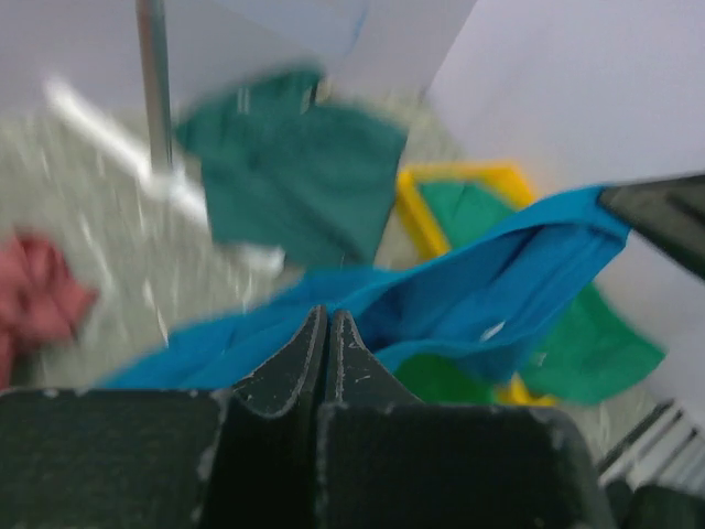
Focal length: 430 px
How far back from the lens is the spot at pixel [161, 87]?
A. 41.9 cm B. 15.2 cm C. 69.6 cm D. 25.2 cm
A.
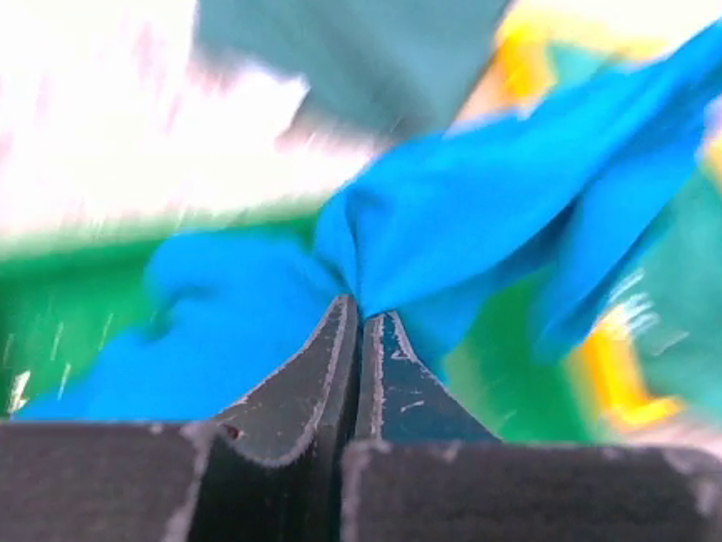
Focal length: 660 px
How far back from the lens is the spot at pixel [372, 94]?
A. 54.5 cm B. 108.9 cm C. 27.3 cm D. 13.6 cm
A.
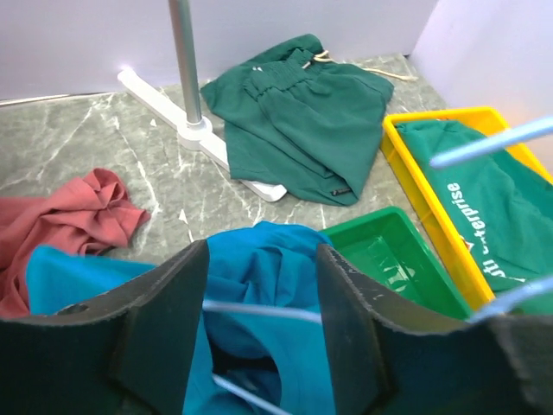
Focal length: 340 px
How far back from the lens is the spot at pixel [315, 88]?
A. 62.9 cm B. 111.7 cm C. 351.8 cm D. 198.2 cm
A.
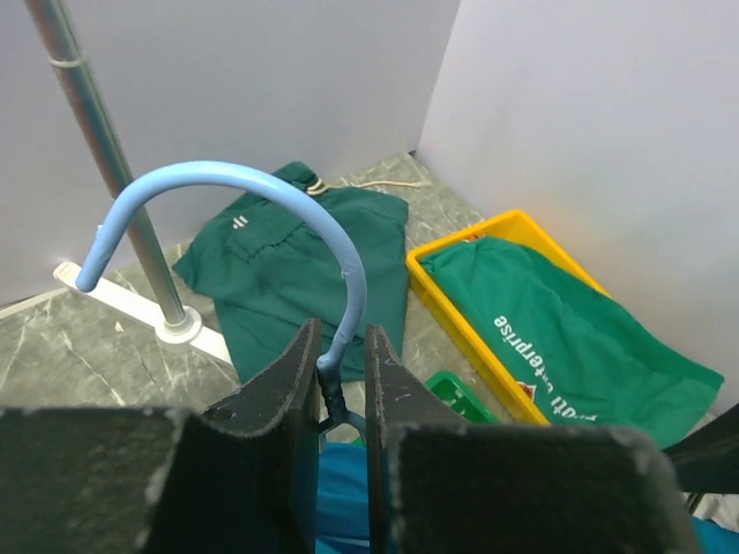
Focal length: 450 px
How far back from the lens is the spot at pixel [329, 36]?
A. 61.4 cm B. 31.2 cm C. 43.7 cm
A.
